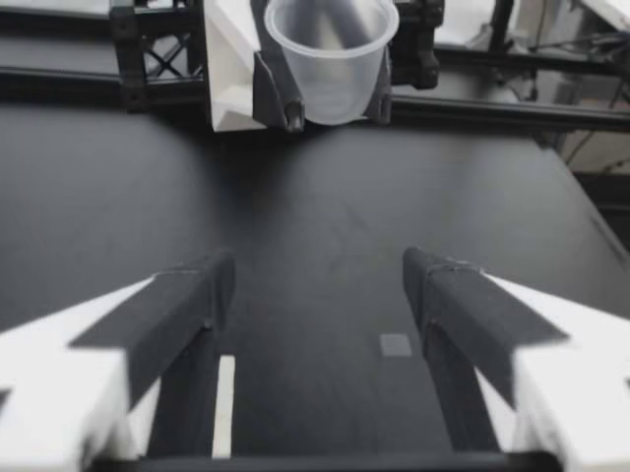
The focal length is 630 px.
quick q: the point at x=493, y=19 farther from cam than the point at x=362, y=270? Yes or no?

yes

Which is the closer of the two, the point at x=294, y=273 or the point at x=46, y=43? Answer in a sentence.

The point at x=294, y=273 is closer to the camera.

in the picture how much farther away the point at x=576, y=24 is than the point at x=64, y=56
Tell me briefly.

47.9 centimeters farther.

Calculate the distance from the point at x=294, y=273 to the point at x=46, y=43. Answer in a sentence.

I get 44.6 centimeters.

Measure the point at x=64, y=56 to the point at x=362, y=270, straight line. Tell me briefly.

Roughly 43.4 centimeters in a straight line.

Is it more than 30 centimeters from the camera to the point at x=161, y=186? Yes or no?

yes

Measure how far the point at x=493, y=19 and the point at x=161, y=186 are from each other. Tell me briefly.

46.3 centimeters

